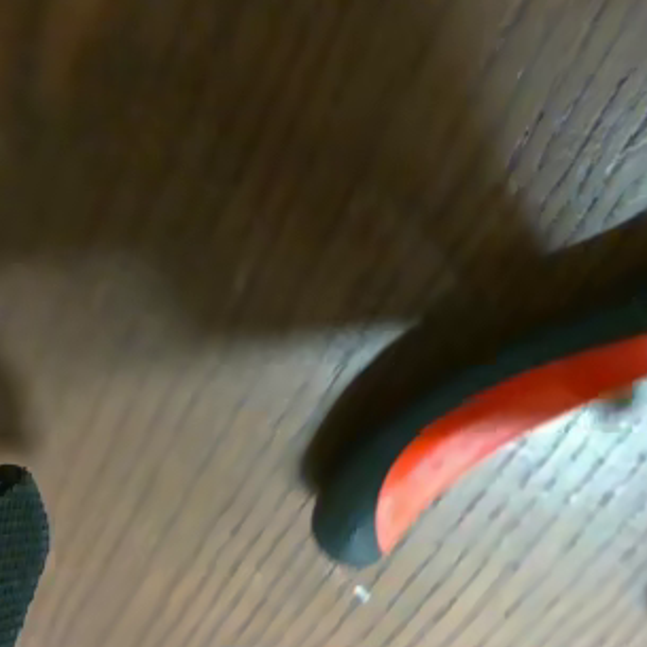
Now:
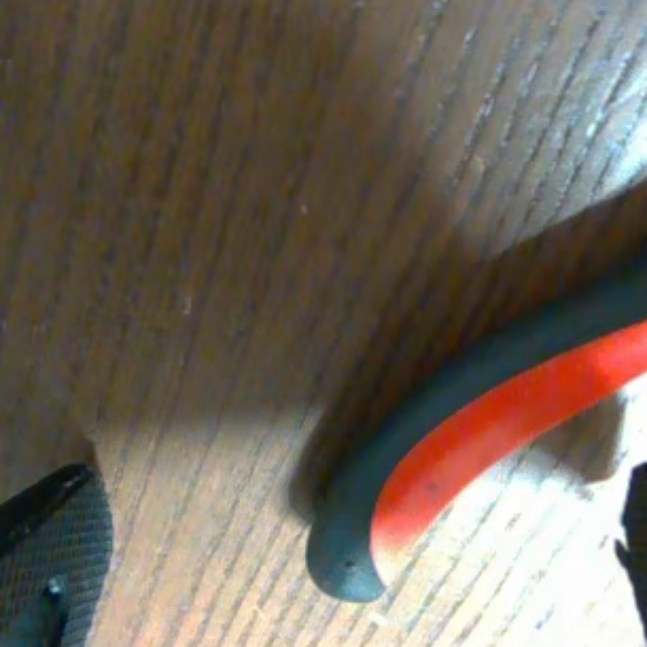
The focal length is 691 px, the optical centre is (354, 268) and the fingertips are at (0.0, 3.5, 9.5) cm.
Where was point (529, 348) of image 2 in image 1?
[537, 350]
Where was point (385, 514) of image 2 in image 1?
[390, 489]
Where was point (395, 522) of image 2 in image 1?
[400, 495]
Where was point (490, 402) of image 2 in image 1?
[499, 394]
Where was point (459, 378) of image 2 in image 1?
[471, 373]
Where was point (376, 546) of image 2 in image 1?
[379, 516]
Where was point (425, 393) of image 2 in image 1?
[437, 385]
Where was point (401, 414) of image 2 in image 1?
[413, 403]
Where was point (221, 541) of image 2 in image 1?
[230, 505]
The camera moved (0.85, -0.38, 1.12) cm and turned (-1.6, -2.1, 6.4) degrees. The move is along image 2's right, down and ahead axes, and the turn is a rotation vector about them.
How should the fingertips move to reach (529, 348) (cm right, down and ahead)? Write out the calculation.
Same point in image 1: (537, 350)
Lens distortion: small
With the camera's turn undone = (537, 350) rotated by (1.6, 2.1, -6.4) degrees = (571, 309)
Disparity in x = 571 - 529 = 42 px
Pixels from centre = 571 - 354 = 217 px
Depth = (focal length * move right - pixels from centre * move ahead) / disparity = (691 * 0.85 - 217 * 1.12) / 42 = (587.35 - 243.04) / 42 = 344.31 / 42 = 8.2 cm
Right of the camera = (x - centre x) * depth / focal length = (529 - 354) * 8.2 / 691 = 2.1 cm
Down from the camera = (y - centre y) * depth / focal length = (348 - 268) * 8.2 / 691 = 0.9 cm
Offset = (right, down, depth) - fingertips = (2.1, 0.9, 8.2) - (0.0, 3.5, 9.5) = (2.1, -2.6, -1.3) cm
Is that point where the fingertips would close? no
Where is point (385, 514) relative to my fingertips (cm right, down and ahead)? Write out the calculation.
Same point in image 1: (390, 489)
Lens distortion: small
With the camera's turn undone = (390, 489) rotated by (1.6, 2.1, -6.4) degrees = (438, 462)
Disparity in x = 438 - 385 = 53 px
Pixels from centre = 438 - 354 = 84 px
Depth = (focal length * move right - pixels from centre * move ahead) / disparity = (691 * 0.85 - 84 * 1.12) / 53 = (587.35 - 94.08) / 53 = 493.27 / 53 = 9.3 cm
Right of the camera = (x - centre x) * depth / focal length = (385 - 354) * 9.3 / 691 = 0.4 cm
Down from the camera = (y - centre y) * depth / focal length = (514 - 268) * 9.3 / 691 = 3.3 cm
Offset = (right, down, depth) - fingertips = (0.4, 3.3, 9.3) - (0.0, 3.5, 9.5) = (0.4, -0.2, -0.2) cm
Is that point where the fingertips would close? yes
